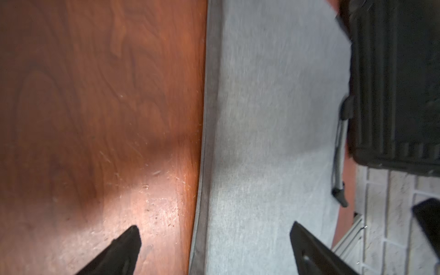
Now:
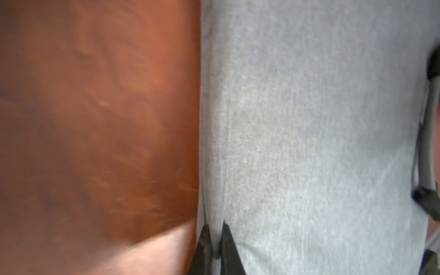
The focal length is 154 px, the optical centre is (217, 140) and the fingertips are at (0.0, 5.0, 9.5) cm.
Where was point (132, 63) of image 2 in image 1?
[149, 71]
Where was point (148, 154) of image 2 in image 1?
[147, 142]
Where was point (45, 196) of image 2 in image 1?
[55, 160]
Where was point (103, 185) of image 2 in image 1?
[107, 160]
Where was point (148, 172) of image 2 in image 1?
[144, 156]
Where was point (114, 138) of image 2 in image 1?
[123, 124]
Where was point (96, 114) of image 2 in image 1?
[114, 102]
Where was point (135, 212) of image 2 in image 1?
[127, 187]
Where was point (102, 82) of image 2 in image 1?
[123, 79]
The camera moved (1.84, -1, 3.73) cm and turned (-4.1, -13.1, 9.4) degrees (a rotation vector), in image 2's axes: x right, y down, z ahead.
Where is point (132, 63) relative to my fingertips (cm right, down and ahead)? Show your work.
Match in image 1: (149, 71)
Lens distortion: small
Without the rotation = (149, 71) rotated by (4.1, 13.1, -9.4) degrees = (176, 72)
Parallax in x = 176 - 132 = 44 px
Pixels from centre = 176 - 217 = -41 px
Depth = (focal length · move right - pixels from centre · move ahead) / parallax = (154 · 1.84 - (-41) · 3.73) / 44 = (283.36 - (-152.93)) / 44 = 436.29 / 44 = 9.9 cm
Right of the camera ≈ -5.4 cm
Down from the camera ≈ -4.6 cm
From the fingertips = (right, down, depth) - fingertips = (-5.4, -4.6, 9.9) - (0.0, 5.0, 9.5) = (-5.4, -9.6, 0.4) cm
Would the fingertips close on that exact spot? no
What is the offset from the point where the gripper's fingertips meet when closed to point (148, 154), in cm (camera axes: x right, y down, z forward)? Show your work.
Match in image 1: (147, 142)
Lens distortion: small
Without the rotation = (147, 142) rotated by (4.1, 13.1, -9.4) degrees = (186, 139)
Parallax in x = 186 - 148 = 38 px
Pixels from centre = 186 - 217 = -31 px
Depth = (focal length · move right - pixels from centre · move ahead) / parallax = (154 · 1.84 - (-31) · 3.73) / 38 = (283.36 - (-115.63)) / 38 = 398.99 / 38 = 10.5 cm
Right of the camera = (x - centre x) · depth / focal length = (148 - 217) · 10.5 / 154 = -4.7 cm
Down from the camera = (y - centre y) · depth / focal length = (154 - 140) · 10.5 / 154 = 1.0 cm
From the fingertips = (right, down, depth) - fingertips = (-4.7, 1.0, 10.5) - (0.0, 5.0, 9.5) = (-4.7, -4.0, 1.0) cm
Would the fingertips close on that exact spot? no
